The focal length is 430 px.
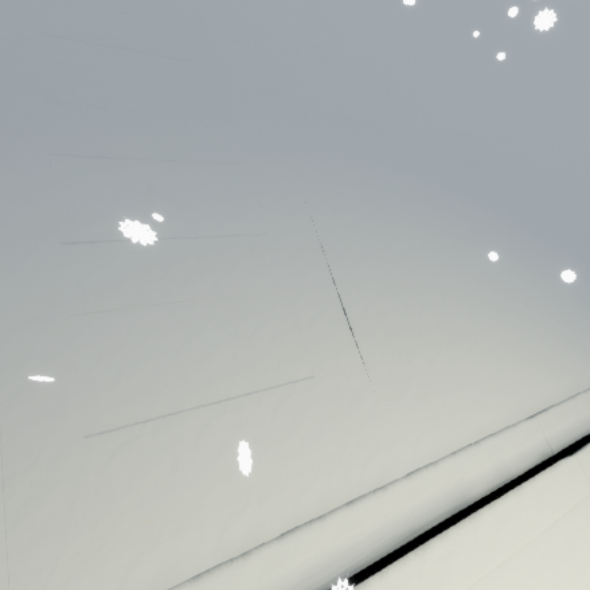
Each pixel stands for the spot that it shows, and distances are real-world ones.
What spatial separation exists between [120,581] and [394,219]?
4304mm

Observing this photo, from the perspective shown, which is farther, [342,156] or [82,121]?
[342,156]

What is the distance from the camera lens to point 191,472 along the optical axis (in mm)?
3060

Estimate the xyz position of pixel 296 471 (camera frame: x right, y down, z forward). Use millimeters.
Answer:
(-11, 1322, 3477)

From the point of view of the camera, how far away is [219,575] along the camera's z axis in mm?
2880

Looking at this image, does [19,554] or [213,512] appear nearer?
[19,554]

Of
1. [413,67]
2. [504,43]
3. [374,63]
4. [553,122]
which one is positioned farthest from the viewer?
[504,43]

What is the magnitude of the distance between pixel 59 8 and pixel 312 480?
4.95 meters

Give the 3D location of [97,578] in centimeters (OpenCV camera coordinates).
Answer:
(-116, 163, 259)

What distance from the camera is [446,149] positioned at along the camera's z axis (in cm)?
660

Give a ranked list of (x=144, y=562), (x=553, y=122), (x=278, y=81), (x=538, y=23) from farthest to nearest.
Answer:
1. (x=553, y=122)
2. (x=278, y=81)
3. (x=144, y=562)
4. (x=538, y=23)

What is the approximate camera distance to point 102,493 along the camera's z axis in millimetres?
2736

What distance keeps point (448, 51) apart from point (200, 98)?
238 inches

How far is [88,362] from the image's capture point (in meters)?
2.92

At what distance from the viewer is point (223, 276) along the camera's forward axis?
12.3 feet

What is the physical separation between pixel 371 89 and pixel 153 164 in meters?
3.91

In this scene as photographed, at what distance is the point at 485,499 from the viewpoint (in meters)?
4.21

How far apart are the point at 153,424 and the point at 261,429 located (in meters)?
0.83

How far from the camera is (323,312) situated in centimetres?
417

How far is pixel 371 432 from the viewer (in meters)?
3.97

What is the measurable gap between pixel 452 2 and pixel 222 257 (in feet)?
30.7

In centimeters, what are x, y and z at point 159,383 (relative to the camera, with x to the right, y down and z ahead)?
(-100, 63, 314)

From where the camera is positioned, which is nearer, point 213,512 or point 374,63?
point 213,512
